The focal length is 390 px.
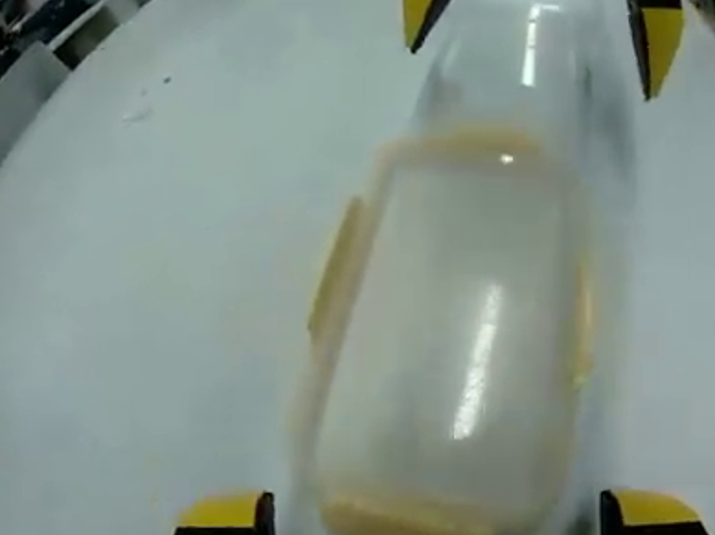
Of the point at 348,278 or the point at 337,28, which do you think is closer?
the point at 348,278

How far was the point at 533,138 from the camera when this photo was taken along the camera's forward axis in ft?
0.652

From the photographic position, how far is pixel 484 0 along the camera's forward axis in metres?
0.304

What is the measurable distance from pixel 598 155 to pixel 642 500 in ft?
0.599

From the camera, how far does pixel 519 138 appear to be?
0.658ft

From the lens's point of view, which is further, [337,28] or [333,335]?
[337,28]

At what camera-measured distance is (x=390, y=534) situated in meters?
0.123

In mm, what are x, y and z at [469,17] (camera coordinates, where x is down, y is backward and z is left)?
(-227, -287, -85)

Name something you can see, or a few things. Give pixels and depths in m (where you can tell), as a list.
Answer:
- clear plastic food container (453, 350)
- white table (131, 295): 0.216 m

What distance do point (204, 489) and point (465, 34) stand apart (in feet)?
1.152

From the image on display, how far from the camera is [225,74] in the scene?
32.1 centimetres

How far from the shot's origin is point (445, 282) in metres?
0.168

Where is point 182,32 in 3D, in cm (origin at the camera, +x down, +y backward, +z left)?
(-34.4, -45.4, 27.2)

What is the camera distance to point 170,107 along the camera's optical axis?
1.055 ft

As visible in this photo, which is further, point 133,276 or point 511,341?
point 133,276

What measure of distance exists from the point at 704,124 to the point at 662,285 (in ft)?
0.524

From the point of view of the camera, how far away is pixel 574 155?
188mm

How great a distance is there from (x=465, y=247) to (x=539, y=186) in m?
0.054
